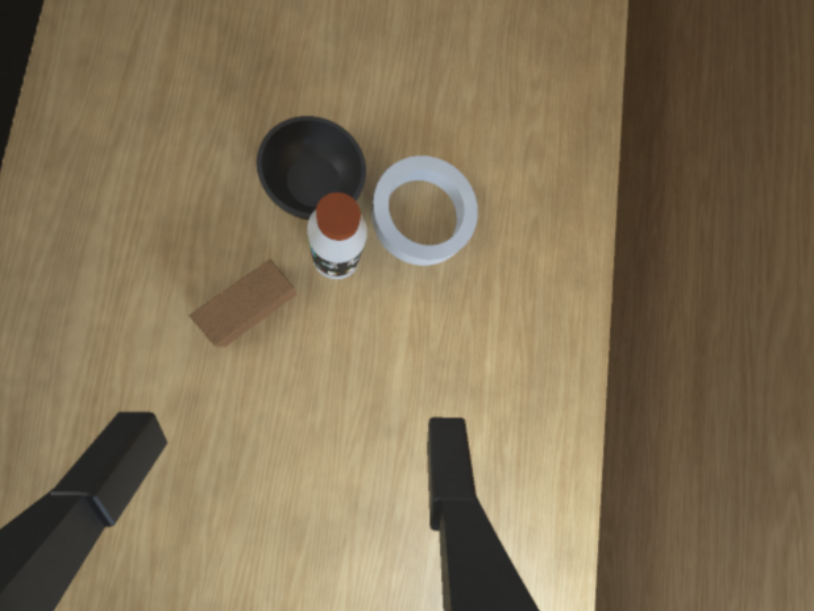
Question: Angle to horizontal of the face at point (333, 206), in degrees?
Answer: About 0°.

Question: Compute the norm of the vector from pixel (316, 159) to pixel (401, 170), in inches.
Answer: About 3.3 in.

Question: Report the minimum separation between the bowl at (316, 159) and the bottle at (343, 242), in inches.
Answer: About 0.2 in.

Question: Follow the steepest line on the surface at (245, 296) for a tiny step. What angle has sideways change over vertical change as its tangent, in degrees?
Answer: About 90°.

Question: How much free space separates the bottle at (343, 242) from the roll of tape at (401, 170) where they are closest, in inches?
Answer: About 0.9 in.

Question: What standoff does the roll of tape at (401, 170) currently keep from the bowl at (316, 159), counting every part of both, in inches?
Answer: About 0.5 in.

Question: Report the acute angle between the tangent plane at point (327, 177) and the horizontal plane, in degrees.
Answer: About 0°.

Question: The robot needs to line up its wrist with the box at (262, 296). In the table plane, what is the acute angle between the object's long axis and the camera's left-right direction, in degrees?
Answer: About 39°.

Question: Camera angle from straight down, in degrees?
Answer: About 13°.

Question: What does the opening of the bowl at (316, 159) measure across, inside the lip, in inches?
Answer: About 3.4 in.

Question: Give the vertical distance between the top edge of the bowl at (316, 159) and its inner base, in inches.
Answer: About 1.2 in.

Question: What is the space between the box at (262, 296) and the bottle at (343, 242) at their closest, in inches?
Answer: About 1.1 in.

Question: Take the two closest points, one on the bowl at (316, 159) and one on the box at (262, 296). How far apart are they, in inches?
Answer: About 1.7 in.

